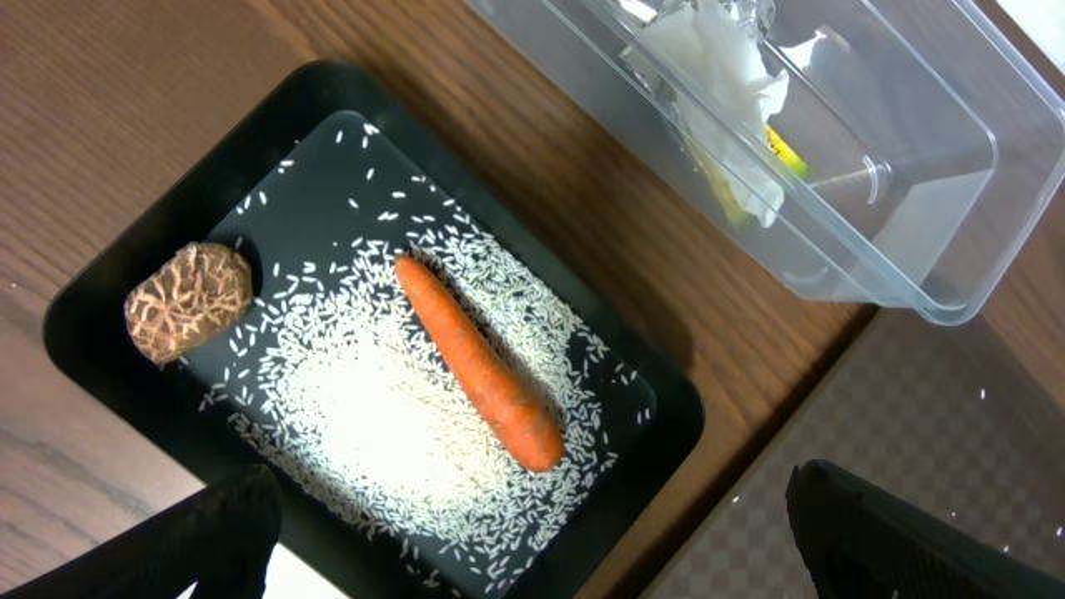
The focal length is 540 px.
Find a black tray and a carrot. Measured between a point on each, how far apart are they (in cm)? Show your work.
Black tray: pixel (150, 396), depth ~ 26.5 cm
Carrot: pixel (508, 406), depth ~ 27.7 cm
Difference across the image ~ 17.7 cm
Depth difference = 27.7 - 26.5 = 1.2 cm
Straight-line distance = sqrt(difference across the image**2 + depth difference**2) = sqrt(17.7**2 + 1.2**2) = 17.7 cm
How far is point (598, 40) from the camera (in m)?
0.243
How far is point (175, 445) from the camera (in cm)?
25.1
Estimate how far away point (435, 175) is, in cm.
29.3
